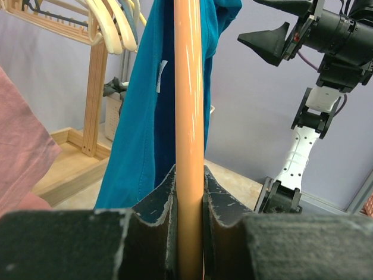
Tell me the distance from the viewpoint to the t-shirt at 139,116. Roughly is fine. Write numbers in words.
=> seventeen centimetres
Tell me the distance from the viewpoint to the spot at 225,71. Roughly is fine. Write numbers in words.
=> eighty-six centimetres
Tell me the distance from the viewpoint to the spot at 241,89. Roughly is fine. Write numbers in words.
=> eighty-five centimetres
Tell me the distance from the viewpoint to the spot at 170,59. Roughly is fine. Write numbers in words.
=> fifteen centimetres
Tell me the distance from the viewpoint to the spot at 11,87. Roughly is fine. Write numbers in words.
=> twenty-six centimetres
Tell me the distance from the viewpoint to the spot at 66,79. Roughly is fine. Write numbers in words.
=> eighty-four centimetres
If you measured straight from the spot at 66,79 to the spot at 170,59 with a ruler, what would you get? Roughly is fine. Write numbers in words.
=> eighty-two centimetres
